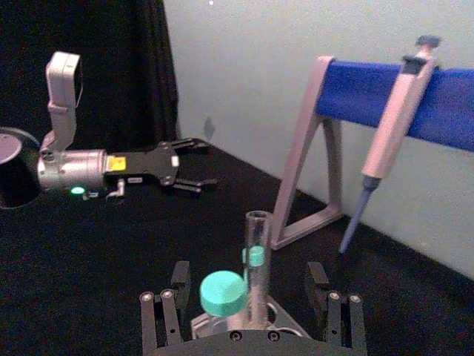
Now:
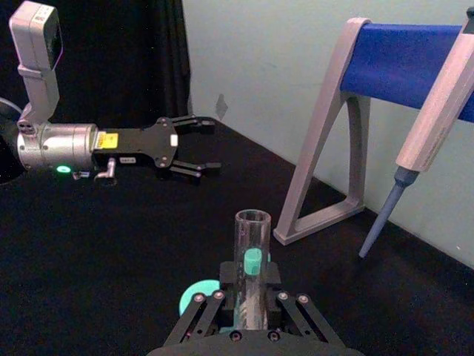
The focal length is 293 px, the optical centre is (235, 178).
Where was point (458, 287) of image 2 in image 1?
[424, 276]
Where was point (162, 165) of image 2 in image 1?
[166, 183]
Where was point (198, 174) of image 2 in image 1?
[199, 190]
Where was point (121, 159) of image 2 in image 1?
[129, 179]
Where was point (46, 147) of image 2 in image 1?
[63, 172]
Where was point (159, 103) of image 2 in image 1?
[149, 125]
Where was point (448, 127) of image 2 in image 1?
[399, 142]
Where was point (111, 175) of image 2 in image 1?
[122, 193]
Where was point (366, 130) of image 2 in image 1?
[339, 146]
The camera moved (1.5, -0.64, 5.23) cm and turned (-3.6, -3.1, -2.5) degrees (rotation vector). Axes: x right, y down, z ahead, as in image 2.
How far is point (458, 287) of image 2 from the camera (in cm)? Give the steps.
In image 1: (424, 276)
Lens distortion: small
With the camera's turn undone = (424, 276) rotated by (3.6, 3.1, 2.5) degrees = (439, 268)
Disparity in x = 439 - 458 = -19 px
Pixels from centre = 439 - 235 = 204 px
Depth = (focal length * move right - pixels from centre * move ahead) / disparity = (293 * 1.5 - 204 * 5.23) / (-19) = (439.5 - 1066.92) / (-19) = -627.42 / (-19) = 33.0 cm
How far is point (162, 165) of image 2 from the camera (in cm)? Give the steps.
In image 1: (166, 183)
Lens distortion: small
With the camera's turn undone = (166, 183) rotated by (3.6, 3.1, 2.5) degrees = (183, 162)
Disparity in x = 183 - 162 = 21 px
Pixels from centre = 183 - 235 = -52 px
Depth = (focal length * move right - pixels from centre * move ahead) / disparity = (293 * 1.5 - (-52) * 5.23) / 21 = (439.5 - (-271.96)) / 21 = 711.46 / 21 = 33.9 cm
